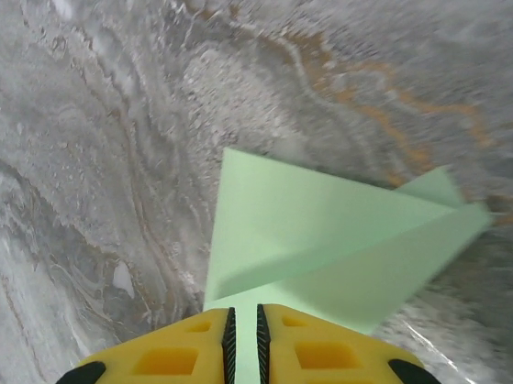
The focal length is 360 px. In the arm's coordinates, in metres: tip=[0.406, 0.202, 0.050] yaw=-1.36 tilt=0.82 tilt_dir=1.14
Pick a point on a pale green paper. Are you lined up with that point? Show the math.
Pale green paper: at (329, 246)
Spot straight below the gripper: (314, 292)
Gap right in the image ≈ 0.006 m
Gap up in the image ≈ 0.015 m
Image right, in the arm's axes = (cos(yaw), sin(yaw)) = (cos(-1.36), sin(-1.36)) = (0.209, -0.978)
Image up, in the arm's axes = (-sin(yaw), cos(yaw)) = (0.978, 0.209)
Move = gap right × image right + gap up × image up = 0.006 × (0.209, -0.978) + 0.015 × (0.978, 0.209) = (0.016, -0.003) m
Target = tip + move = (0.406, 0.202) + (0.016, -0.003) = (0.422, 0.199) m
Length of the move = √(0.016² + (-0.003)²) = 0.016 m
Lined up (within 0.02 m)? 0.016 < 0.02, so yes
